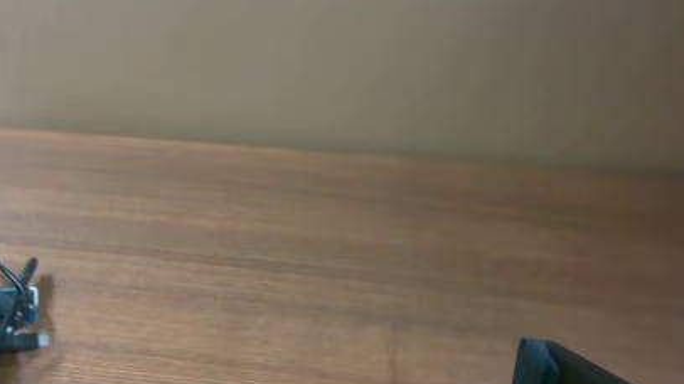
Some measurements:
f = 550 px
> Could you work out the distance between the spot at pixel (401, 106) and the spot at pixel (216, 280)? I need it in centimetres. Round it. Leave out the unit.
32
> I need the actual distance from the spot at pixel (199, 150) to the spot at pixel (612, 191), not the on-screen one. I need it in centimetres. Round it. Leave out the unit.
44
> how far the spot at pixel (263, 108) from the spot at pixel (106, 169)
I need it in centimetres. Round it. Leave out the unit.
19
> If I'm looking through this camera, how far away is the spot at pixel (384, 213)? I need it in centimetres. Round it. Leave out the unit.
52
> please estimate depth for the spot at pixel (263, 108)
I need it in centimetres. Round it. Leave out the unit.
62
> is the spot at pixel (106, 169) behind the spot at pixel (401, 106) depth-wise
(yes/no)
no
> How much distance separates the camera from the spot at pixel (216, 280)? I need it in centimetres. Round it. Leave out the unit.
40
